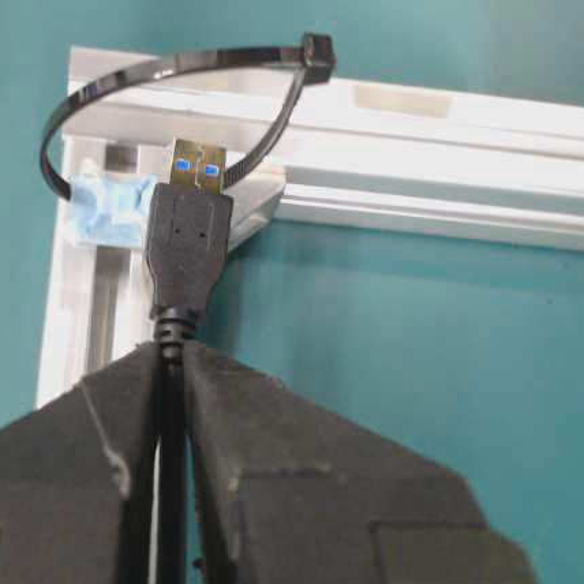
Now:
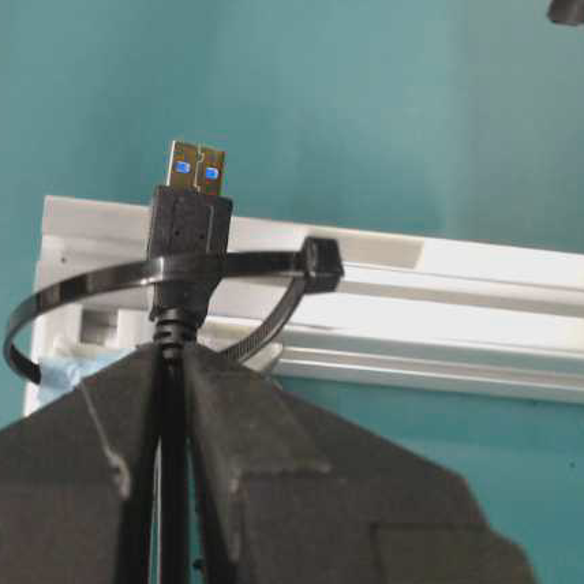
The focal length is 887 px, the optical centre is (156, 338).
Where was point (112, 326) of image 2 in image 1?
[132, 163]
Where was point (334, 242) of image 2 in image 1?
[330, 39]
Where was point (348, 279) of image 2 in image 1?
[347, 122]
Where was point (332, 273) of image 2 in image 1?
[327, 62]
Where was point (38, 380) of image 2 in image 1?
[69, 196]
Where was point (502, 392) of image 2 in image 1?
[488, 235]
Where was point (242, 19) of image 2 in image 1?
out of view
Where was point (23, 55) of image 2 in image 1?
out of view
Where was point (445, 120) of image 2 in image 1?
out of view
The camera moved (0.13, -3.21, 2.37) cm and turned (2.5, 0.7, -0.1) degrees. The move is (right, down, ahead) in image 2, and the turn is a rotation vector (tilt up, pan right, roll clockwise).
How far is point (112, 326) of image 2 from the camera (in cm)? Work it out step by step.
In image 1: (132, 163)
Lens distortion: small
Without the rotation = (132, 163) rotated by (-2.5, -0.7, 0.1) degrees = (122, 203)
Disparity in y = 203 - 326 = -123 px
Pixels from centre = 203 - 338 = -135 px
Depth = (focal length · move down - pixels from centre · move ahead) / disparity = (887 · (-3.21) - (-135) · 2.37) / (-123) = (-2847.27 - (-319.95)) / (-123) = -2527.32 / (-123) = 20.5 cm
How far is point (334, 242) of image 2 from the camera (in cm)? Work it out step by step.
In image 1: (330, 39)
Lens distortion: small
Without the rotation = (330, 39) rotated by (-2.5, -0.7, 0.1) degrees = (317, 82)
Disparity in y = 82 - 242 = -160 px
Pixels from centre = 82 - 338 = -256 px
Depth = (focal length · move down - pixels from centre · move ahead) / disparity = (887 · (-3.21) - (-256) · 2.37) / (-160) = (-2847.27 - (-606.72)) / (-160) = -2240.55 / (-160) = 14.0 cm
